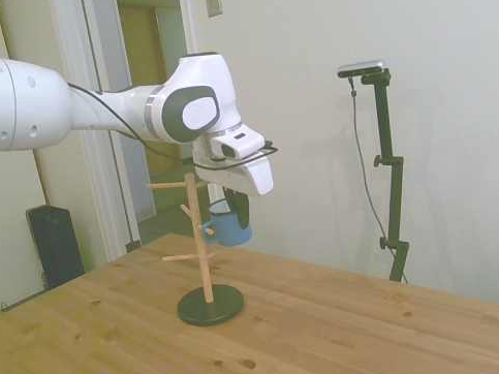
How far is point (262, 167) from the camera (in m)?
0.708
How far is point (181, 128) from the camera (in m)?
0.632
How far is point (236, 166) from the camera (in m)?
0.738
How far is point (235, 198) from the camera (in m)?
0.800
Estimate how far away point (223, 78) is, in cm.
68.7
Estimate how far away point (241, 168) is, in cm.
72.8
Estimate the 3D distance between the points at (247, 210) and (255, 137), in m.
0.172
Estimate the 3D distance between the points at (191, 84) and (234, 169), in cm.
17.8
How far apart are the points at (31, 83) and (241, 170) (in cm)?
37.1
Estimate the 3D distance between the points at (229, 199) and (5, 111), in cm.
45.5
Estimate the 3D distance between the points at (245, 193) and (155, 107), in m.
0.257
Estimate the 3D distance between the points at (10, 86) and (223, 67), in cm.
34.2
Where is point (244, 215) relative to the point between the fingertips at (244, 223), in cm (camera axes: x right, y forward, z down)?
-0.1, -2.0, -1.8
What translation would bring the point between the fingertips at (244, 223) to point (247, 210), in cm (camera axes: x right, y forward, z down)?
0.6, -2.0, -2.9
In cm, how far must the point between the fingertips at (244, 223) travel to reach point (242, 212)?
3.8
